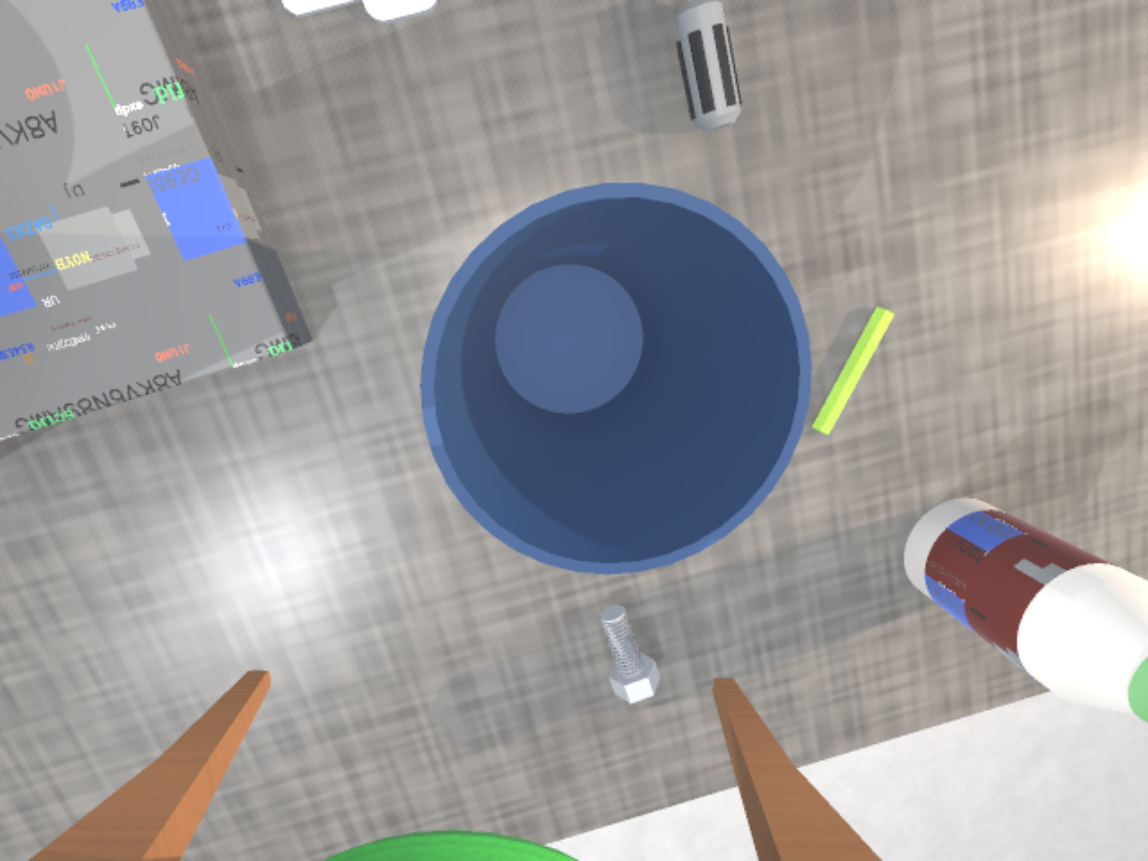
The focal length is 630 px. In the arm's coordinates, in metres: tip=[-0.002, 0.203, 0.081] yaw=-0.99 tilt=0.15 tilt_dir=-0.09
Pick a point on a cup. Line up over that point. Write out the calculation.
Cup: pixel (616, 377)
Spot straight below the gripper: (494, 478)
Gap right in the image: about 0.048 m
Gap up in the image: about 0.044 m
Image right, in the arm's axes = (cos(yaw), sin(yaw)) = (cos(-0.99), sin(-0.99)) = (0.549, -0.836)
Image up, in the arm's axes = (-sin(yaw), cos(yaw)) = (0.836, 0.549)
Move = gap right * image right + gap up * image up = 0.048 * (0.549, -0.836) + 0.044 * (0.836, 0.549) = (0.063, -0.016) m
New position = tip + move = (-0.002, 0.203) + (0.063, -0.016) = (0.061, 0.187) m
Distance to move = sqrt(0.063^2 + (-0.016)^2) = 0.065 m
Lined up already (within 0.02 m)? 0.065 >= 0.02, so no
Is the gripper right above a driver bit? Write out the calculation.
Driver bit: pixel (852, 370)
Spot straight below the gripper: (494, 478)
Gap right in the image: about 0.146 m
Gap up in the image: about 0.049 m
Image right, in the arm's axes = (cos(yaw), sin(yaw)) = (cos(-0.99), sin(-0.99)) = (0.549, -0.836)
Image up, in the arm's axes = (-sin(yaw), cos(yaw)) = (0.836, 0.549)
Move = gap right * image right + gap up * image up = 0.146 * (0.549, -0.836) + 0.049 * (0.836, 0.549) = (0.121, -0.095) m
New position = tip + move = (-0.002, 0.203) + (0.121, -0.095) = (0.119, 0.108) m
Distance to move = sqrt(0.121^2 + (-0.095)^2) = 0.154 m
Lined up (within 0.02 m)? 0.154 >= 0.02, so no
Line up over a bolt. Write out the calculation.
Bolt: pixel (630, 664)
Spot straight below the gripper: (494, 478)
Gap right in the image: about 0.059 m
Gap up in the image: about -0.080 m
Image right, in the arm's axes = (cos(yaw), sin(yaw)) = (cos(-0.99), sin(-0.99)) = (0.549, -0.836)
Image up, in the arm's axes = (-sin(yaw), cos(yaw)) = (0.836, 0.549)
Move = gap right * image right + gap up * image up = 0.059 * (0.549, -0.836) + (-0.080) * (0.836, 0.549) = (-0.034, -0.093) m
New position = tip + move = (-0.002, 0.203) + (-0.034, -0.093) = (-0.036, 0.110) m
Distance to move = sqrt((-0.034)^2 + (-0.093)^2) = 0.099 m
Lined up already (within 0.02 m)? 0.099 >= 0.02, so no
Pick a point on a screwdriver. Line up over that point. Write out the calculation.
Screwdriver: pixel (707, 65)
Spot straight below the gripper: (494, 478)
Gap right in the image: about 0.071 m
Gap up in the image: about 0.154 m
Image right, in the arm's axes = (cos(yaw), sin(yaw)) = (cos(-0.99), sin(-0.99)) = (0.549, -0.836)
Image up, in the arm's axes = (-sin(yaw), cos(yaw)) = (0.836, 0.549)
Move = gap right * image right + gap up * image up = 0.071 * (0.549, -0.836) + 0.154 * (0.836, 0.549) = (0.168, 0.025) m
New position = tip + move = (-0.002, 0.203) + (0.168, 0.025) = (0.166, 0.228) m
Distance to move = sqrt(0.168^2 + 0.025^2) = 0.170 m
Lined up already (within 0.02 m)? 0.170 >= 0.02, so no
